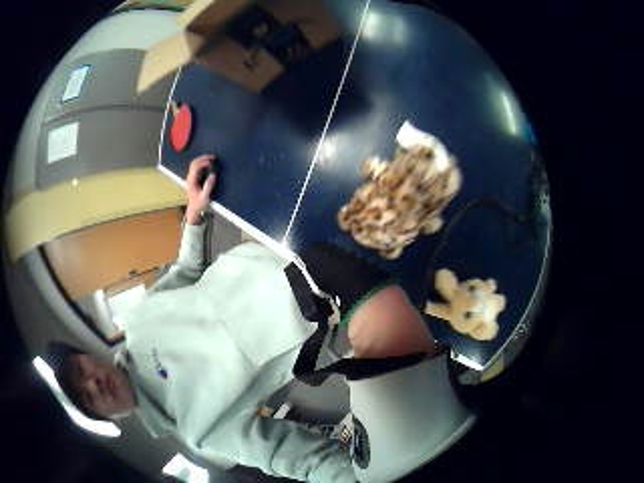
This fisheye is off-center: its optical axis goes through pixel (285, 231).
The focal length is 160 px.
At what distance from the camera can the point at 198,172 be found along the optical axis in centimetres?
35.5

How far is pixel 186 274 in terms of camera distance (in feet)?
1.491

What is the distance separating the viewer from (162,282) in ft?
1.272

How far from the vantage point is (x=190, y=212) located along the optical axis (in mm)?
398
